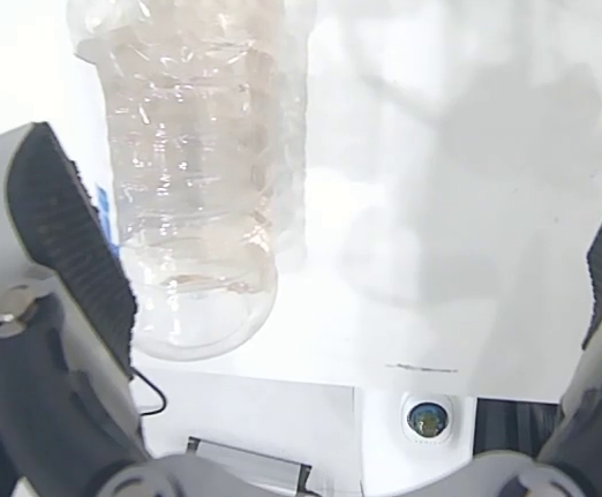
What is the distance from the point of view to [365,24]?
0.646 feet

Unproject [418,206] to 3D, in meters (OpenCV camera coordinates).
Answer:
(0.052, -0.018, 0.241)

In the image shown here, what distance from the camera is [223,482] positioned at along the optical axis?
6.8 cm

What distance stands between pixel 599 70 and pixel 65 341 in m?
0.200

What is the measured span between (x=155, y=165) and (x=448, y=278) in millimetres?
148

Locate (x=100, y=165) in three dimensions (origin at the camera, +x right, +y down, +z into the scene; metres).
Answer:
(-0.090, -0.037, 0.252)

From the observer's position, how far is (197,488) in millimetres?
68

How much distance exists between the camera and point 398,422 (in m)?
0.710

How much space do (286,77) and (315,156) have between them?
37mm

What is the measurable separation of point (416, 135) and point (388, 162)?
0.017m

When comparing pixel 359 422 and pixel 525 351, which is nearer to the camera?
pixel 525 351

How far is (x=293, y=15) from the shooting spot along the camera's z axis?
19.9 cm

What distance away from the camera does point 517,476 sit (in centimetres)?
6.4

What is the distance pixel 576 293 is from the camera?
0.847 feet

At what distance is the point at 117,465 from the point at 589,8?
201mm

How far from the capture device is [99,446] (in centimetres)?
7.7

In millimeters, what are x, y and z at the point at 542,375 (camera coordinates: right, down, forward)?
(125, 66, 291)

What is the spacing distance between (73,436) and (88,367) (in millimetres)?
15

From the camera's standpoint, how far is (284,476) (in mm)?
1346
